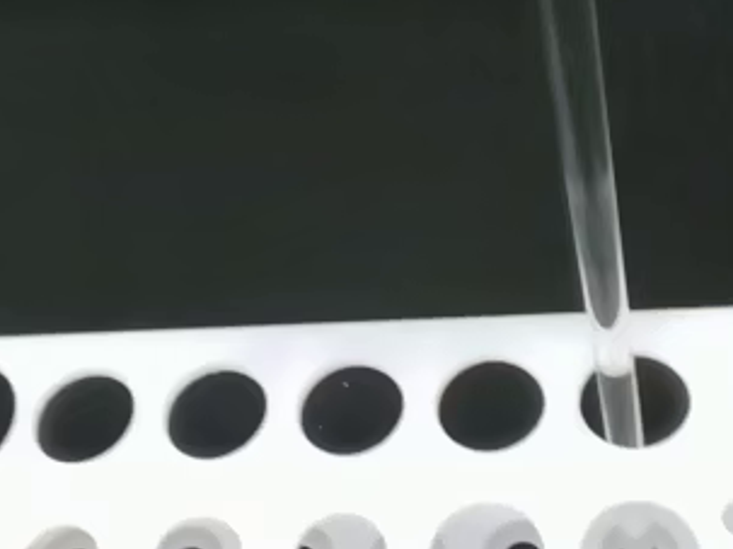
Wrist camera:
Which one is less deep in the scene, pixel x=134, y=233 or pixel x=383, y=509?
pixel x=383, y=509
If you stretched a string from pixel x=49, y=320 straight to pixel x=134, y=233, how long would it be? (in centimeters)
3.7
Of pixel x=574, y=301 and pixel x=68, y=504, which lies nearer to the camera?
pixel x=68, y=504
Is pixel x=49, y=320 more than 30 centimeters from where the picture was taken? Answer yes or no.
yes
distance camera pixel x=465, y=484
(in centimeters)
28.6
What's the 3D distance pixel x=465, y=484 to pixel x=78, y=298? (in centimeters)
18.6
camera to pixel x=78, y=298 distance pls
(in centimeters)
43.7
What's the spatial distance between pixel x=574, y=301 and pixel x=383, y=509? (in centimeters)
13.8
